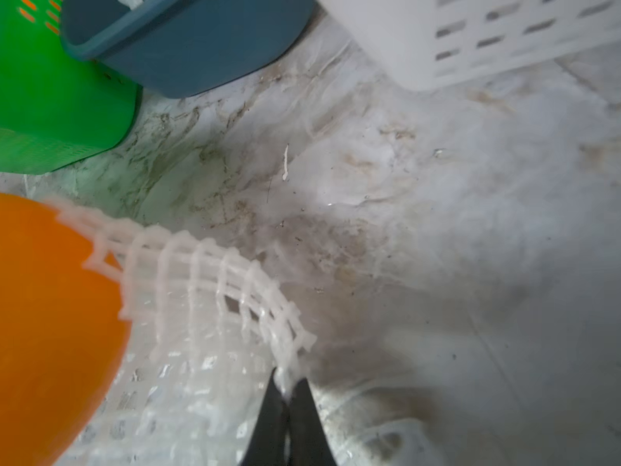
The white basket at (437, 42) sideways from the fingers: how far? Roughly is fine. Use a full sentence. The lateral move that lines the hand up with the white basket at (437, 42) is 5 cm right.
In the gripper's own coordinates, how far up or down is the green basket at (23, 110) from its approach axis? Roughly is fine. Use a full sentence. In the wrist view, the vertical jog that puts the tool tip in line with the green basket at (23, 110) is 8 cm up.
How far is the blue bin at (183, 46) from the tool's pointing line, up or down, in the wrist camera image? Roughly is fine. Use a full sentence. Measured in the wrist cam image, the blue bin at (183, 46)'s vertical distance from the end effector's aim line is 11 cm up.
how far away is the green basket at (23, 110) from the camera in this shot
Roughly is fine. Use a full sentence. The camera is separated from the green basket at (23, 110) by 16 cm.
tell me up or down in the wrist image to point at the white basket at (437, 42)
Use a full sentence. For pointing at the white basket at (437, 42), the required shift in the wrist image is up.
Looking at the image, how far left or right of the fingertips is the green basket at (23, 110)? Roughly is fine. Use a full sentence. The lateral shift required before the jaws line up with the green basket at (23, 110) is 17 cm left.
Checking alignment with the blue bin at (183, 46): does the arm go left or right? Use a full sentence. To line up with the blue bin at (183, 46), the gripper must shift left.
